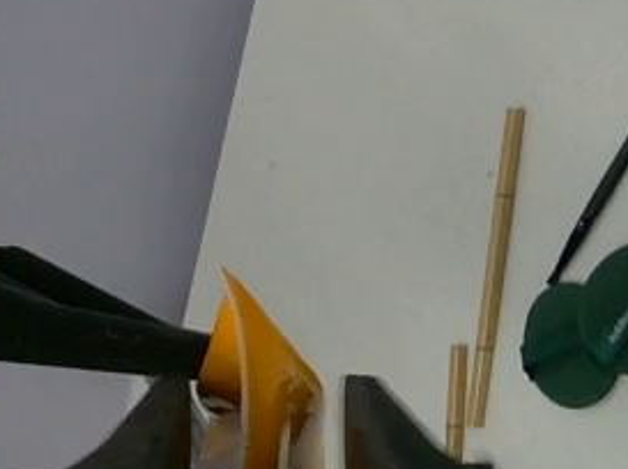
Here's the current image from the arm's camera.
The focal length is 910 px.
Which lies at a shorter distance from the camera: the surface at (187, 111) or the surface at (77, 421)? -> In this photo, of the surface at (187, 111) and the surface at (77, 421), the one closer to the camera is the surface at (187, 111).
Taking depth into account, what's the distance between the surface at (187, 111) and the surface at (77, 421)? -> Measured point to point, the surface at (187, 111) and the surface at (77, 421) are 32.5cm apart.
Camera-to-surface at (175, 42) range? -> Relative to the camera, the surface at (175, 42) sits at a depth of 68.6cm.
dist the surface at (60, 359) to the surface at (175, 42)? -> From the surface at (60, 359) to the surface at (175, 42) it is 57.1cm.
